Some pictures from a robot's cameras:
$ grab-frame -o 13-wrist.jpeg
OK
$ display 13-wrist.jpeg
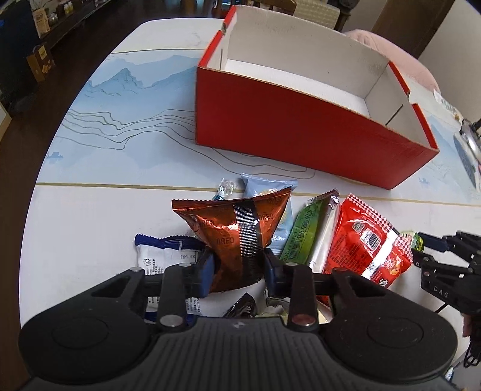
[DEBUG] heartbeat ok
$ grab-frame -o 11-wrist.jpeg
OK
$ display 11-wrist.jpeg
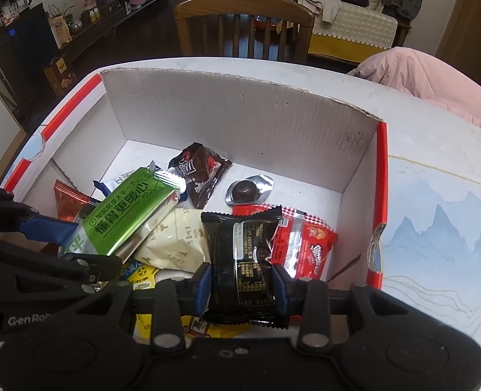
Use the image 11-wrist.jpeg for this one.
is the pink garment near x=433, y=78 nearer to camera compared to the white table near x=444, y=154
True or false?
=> False.
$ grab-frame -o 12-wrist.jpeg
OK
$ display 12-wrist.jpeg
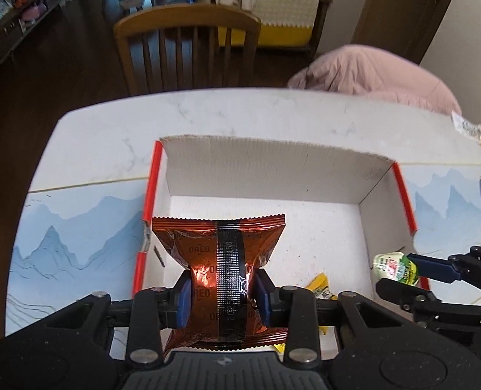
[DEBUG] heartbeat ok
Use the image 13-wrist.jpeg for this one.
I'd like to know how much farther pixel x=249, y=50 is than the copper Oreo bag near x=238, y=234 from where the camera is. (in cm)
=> 18.3 centimeters.
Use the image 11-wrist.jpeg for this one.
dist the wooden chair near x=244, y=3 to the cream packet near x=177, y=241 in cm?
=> 78.6 centimeters.
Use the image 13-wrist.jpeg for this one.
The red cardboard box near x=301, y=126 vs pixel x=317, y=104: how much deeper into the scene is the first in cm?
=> 3.1 centimeters.
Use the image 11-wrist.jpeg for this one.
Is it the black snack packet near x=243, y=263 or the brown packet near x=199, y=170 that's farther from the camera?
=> The brown packet.
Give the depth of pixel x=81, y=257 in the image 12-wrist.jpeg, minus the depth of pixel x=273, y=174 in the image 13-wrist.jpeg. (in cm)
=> 3.9 centimeters.
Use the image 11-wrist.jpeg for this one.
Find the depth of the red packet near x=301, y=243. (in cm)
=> 19.5 centimeters.
